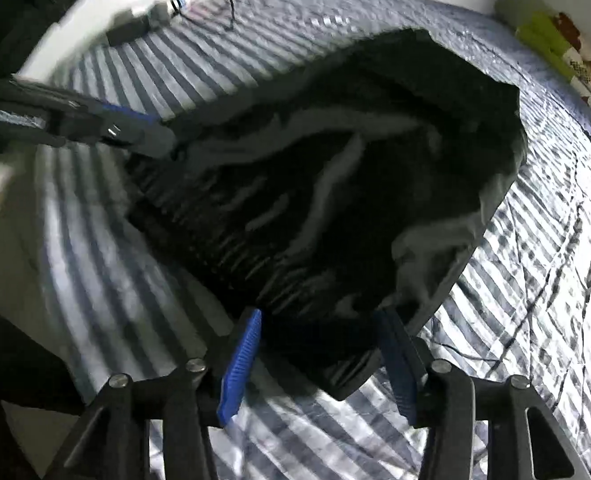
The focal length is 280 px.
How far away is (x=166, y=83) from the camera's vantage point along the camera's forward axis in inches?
9.17

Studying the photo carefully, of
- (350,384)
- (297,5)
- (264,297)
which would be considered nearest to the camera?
(350,384)

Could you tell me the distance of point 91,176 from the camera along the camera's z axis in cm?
17.8

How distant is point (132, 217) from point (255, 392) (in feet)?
0.428

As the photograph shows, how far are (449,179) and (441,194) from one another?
19 millimetres

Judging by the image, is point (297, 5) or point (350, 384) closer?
point (350, 384)

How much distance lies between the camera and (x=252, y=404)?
125mm

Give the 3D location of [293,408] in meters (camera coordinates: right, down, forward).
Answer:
(-0.002, 0.089, 0.126)

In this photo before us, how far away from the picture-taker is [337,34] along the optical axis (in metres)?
0.301

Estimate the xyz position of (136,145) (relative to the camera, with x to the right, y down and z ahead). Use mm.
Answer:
(-88, -51, 126)

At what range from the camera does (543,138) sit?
262 millimetres

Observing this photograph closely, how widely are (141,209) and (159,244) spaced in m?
0.027

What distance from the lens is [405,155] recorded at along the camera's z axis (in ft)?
0.603

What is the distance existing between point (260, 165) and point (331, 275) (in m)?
0.087

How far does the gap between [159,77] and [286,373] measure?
0.307m

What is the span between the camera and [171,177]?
16.7cm

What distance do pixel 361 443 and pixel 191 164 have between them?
0.203m

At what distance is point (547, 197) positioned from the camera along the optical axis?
0.207 metres

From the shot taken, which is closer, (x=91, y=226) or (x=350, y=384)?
(x=350, y=384)

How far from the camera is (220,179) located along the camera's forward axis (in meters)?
0.168

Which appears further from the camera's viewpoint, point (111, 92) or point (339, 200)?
point (111, 92)

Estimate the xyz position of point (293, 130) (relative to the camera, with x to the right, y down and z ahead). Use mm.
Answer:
(-3, -80, 190)

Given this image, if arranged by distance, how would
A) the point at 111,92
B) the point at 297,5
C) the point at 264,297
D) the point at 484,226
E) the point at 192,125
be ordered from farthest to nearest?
1. the point at 297,5
2. the point at 111,92
3. the point at 192,125
4. the point at 484,226
5. the point at 264,297
